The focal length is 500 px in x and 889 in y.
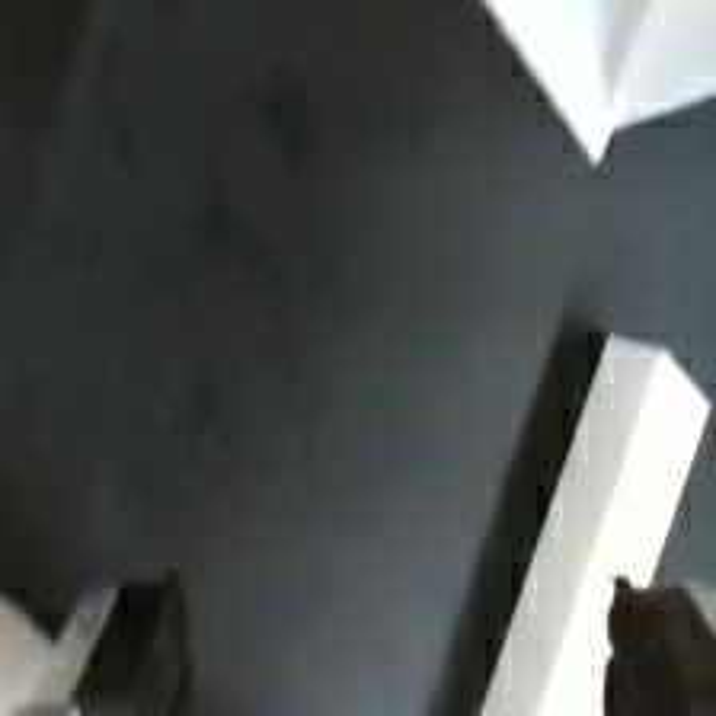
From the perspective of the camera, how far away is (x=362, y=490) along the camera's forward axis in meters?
0.18

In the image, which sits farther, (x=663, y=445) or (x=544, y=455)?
(x=544, y=455)

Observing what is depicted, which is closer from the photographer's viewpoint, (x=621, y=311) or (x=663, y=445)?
(x=663, y=445)

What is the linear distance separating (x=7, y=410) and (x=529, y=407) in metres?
0.18

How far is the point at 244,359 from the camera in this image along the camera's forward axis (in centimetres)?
17.6

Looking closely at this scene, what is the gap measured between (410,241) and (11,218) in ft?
0.43

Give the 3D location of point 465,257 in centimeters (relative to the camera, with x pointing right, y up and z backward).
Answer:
(3.7, 1.9, -18.3)

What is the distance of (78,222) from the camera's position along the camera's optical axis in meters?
0.17

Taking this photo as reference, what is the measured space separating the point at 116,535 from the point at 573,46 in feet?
0.62

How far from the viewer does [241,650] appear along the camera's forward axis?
182mm

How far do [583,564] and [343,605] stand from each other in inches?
3.26

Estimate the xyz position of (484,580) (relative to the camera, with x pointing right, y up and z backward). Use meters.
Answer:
(0.046, -0.049, -0.192)

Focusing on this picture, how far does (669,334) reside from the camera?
196 mm

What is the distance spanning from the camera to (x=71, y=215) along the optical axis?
6.50 inches

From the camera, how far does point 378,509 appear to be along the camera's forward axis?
0.607ft

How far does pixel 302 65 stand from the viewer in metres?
0.17

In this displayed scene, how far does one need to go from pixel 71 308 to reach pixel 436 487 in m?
0.13

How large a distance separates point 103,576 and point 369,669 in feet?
0.31

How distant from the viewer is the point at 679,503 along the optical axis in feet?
0.66

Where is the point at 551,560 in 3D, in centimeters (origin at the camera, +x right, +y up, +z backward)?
(6.7, -4.2, -18.1)
